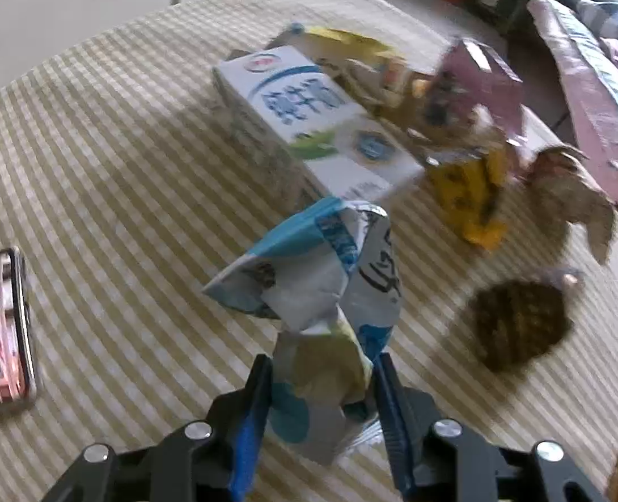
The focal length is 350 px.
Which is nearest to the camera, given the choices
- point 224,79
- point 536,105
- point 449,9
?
point 224,79

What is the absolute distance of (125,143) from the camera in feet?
0.57

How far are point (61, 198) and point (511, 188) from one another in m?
0.30

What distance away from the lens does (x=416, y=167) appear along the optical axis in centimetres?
15.7

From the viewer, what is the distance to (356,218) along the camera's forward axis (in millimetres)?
94

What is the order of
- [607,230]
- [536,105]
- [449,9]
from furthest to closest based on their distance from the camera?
[449,9] > [536,105] > [607,230]

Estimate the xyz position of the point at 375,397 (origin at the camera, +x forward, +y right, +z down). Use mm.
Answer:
(101, 20, 46)

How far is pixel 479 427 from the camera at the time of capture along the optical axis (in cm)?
14.6

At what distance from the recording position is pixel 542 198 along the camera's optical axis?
0.21 m

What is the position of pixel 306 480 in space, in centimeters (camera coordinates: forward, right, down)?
(12.2, -0.2, 9.4)

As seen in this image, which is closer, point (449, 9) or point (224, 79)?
point (224, 79)

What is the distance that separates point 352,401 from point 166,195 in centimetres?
13.1

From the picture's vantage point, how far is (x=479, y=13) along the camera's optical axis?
1.71m

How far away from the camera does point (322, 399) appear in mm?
99

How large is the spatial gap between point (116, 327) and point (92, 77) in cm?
18.3

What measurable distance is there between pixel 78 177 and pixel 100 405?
0.12 meters

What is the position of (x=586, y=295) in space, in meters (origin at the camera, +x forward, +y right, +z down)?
(0.207, 0.215, 0.031)

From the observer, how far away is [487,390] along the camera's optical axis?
156 millimetres

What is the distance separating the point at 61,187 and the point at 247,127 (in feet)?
0.35

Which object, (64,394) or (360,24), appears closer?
(64,394)

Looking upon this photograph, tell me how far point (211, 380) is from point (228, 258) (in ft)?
0.18

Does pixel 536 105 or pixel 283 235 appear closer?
pixel 283 235

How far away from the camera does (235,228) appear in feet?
0.54
